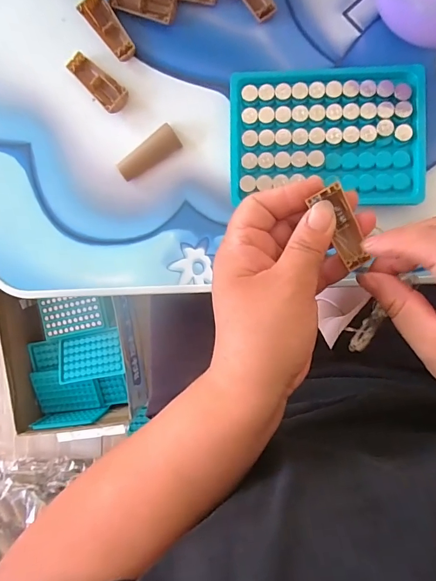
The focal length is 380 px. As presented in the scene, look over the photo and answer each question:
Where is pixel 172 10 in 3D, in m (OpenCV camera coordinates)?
(-0.033, -0.203, 0.278)

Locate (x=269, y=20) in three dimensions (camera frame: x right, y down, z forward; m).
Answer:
(0.038, -0.197, 0.279)

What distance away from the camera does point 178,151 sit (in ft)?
0.937

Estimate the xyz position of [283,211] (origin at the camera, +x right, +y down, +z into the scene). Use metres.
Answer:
(0.039, -0.047, 0.227)

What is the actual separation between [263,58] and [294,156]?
82 mm

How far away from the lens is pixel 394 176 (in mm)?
267

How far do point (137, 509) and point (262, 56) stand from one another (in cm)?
31.1

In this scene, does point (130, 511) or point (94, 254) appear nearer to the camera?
point (130, 511)

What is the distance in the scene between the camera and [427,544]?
0.160m

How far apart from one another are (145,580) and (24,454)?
2.655ft

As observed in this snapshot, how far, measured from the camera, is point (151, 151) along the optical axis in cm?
28.0

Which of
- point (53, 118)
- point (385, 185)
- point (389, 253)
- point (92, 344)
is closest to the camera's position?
point (389, 253)

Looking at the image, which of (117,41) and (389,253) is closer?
(389,253)

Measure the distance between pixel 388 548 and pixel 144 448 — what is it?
0.135m

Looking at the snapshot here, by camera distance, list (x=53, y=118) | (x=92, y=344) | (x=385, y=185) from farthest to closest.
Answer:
(x=92, y=344), (x=53, y=118), (x=385, y=185)

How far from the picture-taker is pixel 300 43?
28.1cm

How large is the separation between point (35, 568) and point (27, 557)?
1.2cm

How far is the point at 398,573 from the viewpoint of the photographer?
0.150 m

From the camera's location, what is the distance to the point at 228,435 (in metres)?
0.202

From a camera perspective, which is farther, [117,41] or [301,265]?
[117,41]

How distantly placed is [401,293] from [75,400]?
2.341 feet

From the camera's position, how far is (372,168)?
0.879 ft

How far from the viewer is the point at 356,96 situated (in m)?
0.264
